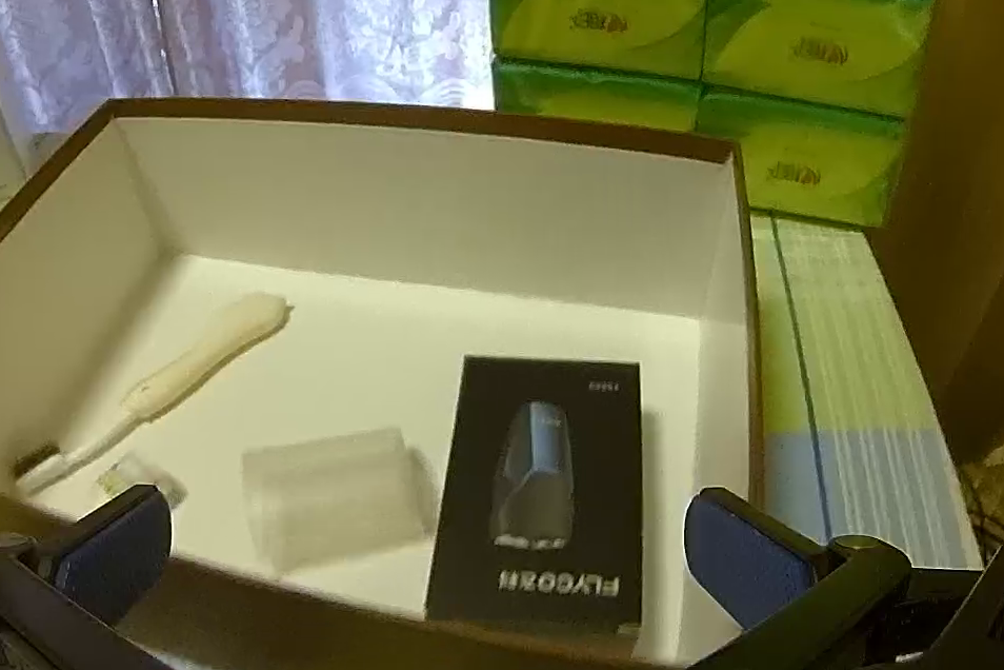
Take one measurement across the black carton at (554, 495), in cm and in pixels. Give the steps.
Actual span ≈ 7.8 cm
Edge pixels: (446, 479), (642, 509)
Span in the image = sqrt((642 - 446)^2 + (509 - 479)^2) = 198 px
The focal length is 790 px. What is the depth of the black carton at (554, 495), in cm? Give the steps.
Depth = focal length * actual span / span in the image = 790 * 7.8 / 198 = 31.1 cm
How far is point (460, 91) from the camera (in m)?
1.468
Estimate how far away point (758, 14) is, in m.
0.396
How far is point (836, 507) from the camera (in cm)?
32.7
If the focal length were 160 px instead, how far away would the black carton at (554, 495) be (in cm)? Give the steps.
Depth = focal length * actual span / span in the image = 160 * 7.8 / 198 = 6.3 cm
